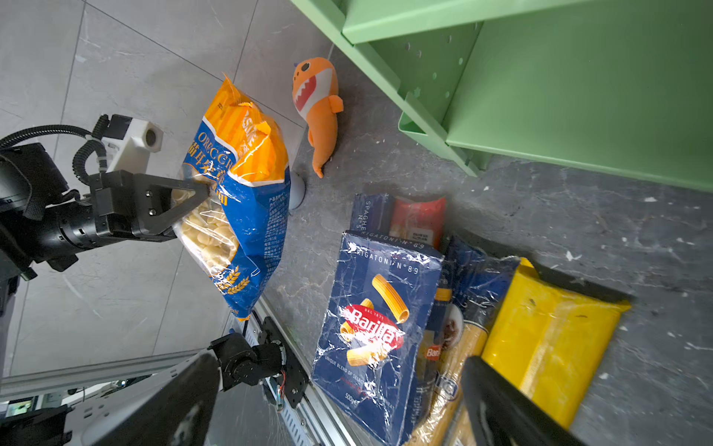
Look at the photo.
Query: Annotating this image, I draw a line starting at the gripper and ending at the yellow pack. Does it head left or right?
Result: right
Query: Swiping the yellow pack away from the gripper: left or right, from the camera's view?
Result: right
